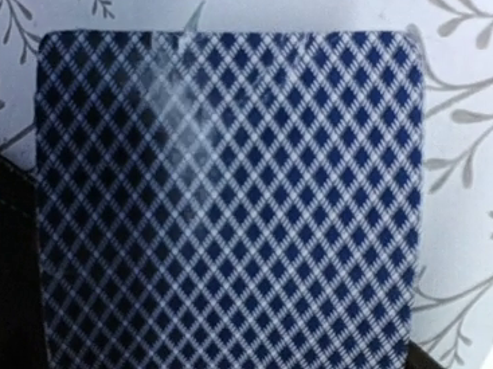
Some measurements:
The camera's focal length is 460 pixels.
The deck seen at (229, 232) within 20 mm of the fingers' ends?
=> No.
